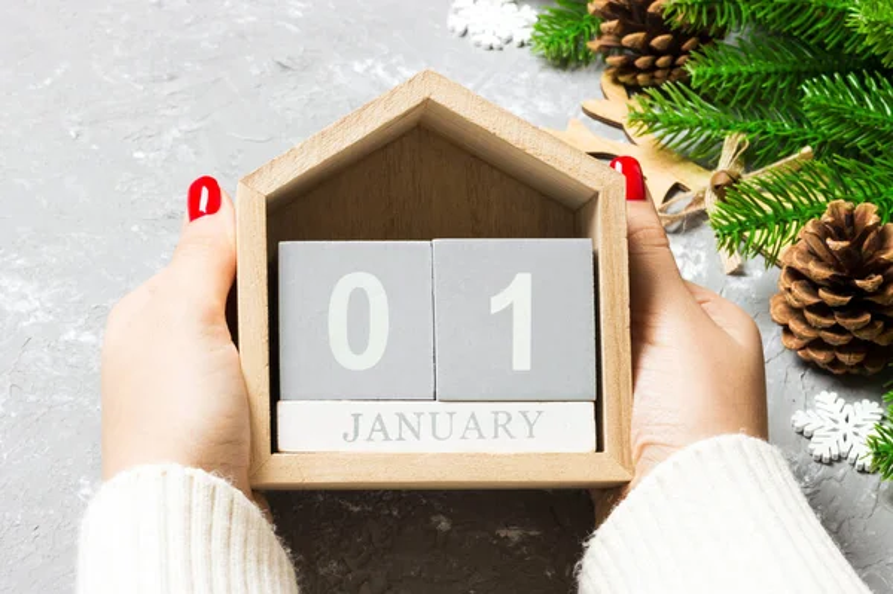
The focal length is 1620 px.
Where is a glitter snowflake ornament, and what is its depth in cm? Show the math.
Position in the image: (838, 429)
Edges: (792, 417), (866, 436)
Span in pixels = √((866 − 792)² + (436 − 417)²) = 76 px
Real span ≈ 3.4 cm
Distance = focal length × real span / span in pixels = 1620 × 3.4 / 76 = 72.5 cm
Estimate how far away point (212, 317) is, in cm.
61.1
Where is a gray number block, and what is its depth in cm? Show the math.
Position in the image: (356, 320)
Edges: (338, 241), (374, 398)
Span in pixels = √((374 − 338)² + (398 − 241)²) = 161 px
Real span ≈ 5.9 cm
Distance = focal length × real span / span in pixels = 1620 × 5.9 / 161 = 59.4 cm
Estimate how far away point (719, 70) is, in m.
0.701
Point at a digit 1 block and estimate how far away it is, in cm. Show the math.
Position in the image: (514, 320)
Edges: (454, 240), (575, 399)
Span in pixels = √((575 − 454)² + (399 − 240)²) = 200 px
Real span ≈ 7.3 cm
Distance = focal length × real span / span in pixels = 1620 × 7.3 / 200 = 59.1 cm
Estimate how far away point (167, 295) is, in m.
0.623
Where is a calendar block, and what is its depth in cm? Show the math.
Position in the image: (435, 428)
Edges: (277, 425), (593, 428)
Span in pixels = √((593 − 277)² + (428 − 425)²) = 316 px
Real span ≈ 11.5 cm
Distance = focal length × real span / span in pixels = 1620 × 11.5 / 316 = 59.0 cm
